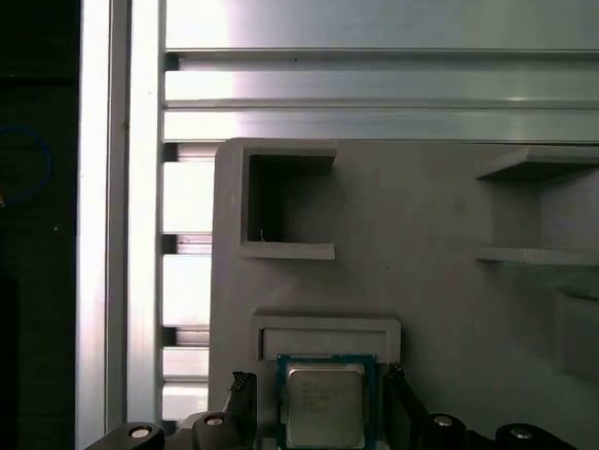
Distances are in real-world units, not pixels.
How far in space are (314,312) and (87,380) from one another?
0.103 metres

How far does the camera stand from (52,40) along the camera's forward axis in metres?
1.035

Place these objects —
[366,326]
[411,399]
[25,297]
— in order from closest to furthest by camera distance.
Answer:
[411,399]
[366,326]
[25,297]

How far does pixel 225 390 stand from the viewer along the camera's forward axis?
166mm

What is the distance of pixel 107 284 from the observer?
17.4cm

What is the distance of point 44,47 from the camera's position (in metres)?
1.035

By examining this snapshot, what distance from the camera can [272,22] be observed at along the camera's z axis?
6.94 inches

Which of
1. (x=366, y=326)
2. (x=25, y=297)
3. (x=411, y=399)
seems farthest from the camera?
(x=25, y=297)

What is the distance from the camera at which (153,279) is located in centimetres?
17.5

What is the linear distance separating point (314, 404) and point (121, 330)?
9.0cm

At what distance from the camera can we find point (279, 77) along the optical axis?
0.176 m

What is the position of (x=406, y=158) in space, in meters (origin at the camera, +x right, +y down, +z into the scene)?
(0.044, -0.027, 0.168)

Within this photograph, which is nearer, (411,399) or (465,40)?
(411,399)

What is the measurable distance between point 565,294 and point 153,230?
0.570 feet

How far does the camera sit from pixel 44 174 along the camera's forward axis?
1024 mm

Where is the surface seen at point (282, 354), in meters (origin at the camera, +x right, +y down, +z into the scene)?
(-0.007, 0.050, 0.156)

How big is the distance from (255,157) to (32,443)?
122.6 centimetres

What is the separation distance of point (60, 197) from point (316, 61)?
3.425 ft

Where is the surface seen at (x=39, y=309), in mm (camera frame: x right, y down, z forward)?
(-655, 214, 1011)

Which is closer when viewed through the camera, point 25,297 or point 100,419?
point 100,419

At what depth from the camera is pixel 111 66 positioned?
0.176 meters

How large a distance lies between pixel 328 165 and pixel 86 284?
0.377 feet
